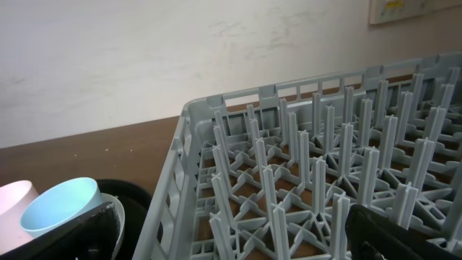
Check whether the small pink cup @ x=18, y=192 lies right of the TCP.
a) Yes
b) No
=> b) No
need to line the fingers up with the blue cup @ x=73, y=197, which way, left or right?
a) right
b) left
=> b) left
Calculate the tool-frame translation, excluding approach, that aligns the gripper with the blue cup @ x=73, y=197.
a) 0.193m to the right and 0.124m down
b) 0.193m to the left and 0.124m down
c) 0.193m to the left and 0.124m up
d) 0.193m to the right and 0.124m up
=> b) 0.193m to the left and 0.124m down
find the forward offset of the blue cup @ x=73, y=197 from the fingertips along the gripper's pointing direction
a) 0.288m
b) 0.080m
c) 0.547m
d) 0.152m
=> d) 0.152m
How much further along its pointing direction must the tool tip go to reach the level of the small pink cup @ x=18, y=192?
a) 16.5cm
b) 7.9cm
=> a) 16.5cm
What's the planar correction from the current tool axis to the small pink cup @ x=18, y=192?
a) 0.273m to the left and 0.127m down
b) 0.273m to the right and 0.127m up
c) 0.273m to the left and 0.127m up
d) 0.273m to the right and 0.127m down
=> a) 0.273m to the left and 0.127m down
